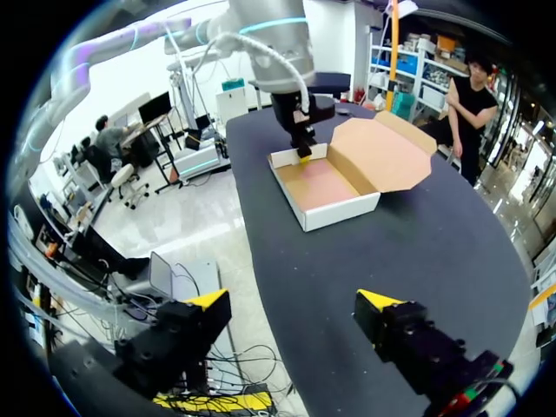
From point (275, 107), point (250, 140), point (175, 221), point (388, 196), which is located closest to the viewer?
point (275, 107)

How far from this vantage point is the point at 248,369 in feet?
2.183

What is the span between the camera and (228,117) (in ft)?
8.183

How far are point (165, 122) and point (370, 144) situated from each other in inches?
99.67

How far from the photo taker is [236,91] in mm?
2160

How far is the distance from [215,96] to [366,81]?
279.9 cm

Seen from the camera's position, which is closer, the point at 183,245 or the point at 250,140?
the point at 250,140

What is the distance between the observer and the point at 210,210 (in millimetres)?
1396

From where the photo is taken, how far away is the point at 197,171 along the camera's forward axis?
1.575 m

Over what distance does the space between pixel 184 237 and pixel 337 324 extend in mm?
1359

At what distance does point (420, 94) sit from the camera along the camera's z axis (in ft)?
5.481

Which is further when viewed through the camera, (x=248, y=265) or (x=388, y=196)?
(x=248, y=265)

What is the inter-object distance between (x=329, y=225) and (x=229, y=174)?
161.6 centimetres

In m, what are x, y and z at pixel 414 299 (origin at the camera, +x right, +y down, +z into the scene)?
(0.185, 0.114, 0.208)

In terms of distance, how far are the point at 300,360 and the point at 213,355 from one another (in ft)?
2.571

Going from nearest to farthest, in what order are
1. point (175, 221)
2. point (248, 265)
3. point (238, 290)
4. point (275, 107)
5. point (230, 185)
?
1. point (275, 107)
2. point (238, 290)
3. point (248, 265)
4. point (175, 221)
5. point (230, 185)

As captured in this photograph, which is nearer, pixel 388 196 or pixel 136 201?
pixel 388 196

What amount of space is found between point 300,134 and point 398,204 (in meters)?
0.241

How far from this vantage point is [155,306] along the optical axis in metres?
0.728

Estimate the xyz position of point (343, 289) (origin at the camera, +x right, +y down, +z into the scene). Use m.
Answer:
(0.073, 0.092, 0.231)

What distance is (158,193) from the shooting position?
1633mm

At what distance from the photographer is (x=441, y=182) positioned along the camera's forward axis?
37.5cm

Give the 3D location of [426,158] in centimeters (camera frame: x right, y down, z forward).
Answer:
(25.8, -12.2, 25.7)
